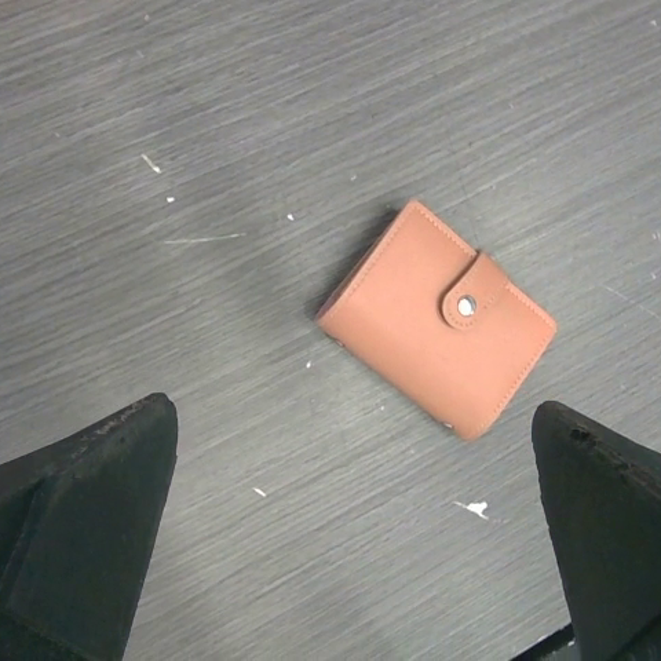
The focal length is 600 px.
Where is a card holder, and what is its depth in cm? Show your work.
Position in the image: (428, 313)
Edge pixels: (393, 383), (490, 259)
Apparent size = sqrt((490 - 393)**2 + (383 - 259)**2) = 157 px
Physical size ~ 7.7 cm
Depth = focal length * physical size / apparent size = 600 * 7.7 / 157 = 29.4 cm
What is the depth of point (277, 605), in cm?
31.1
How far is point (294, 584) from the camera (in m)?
0.312
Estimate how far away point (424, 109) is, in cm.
29.5
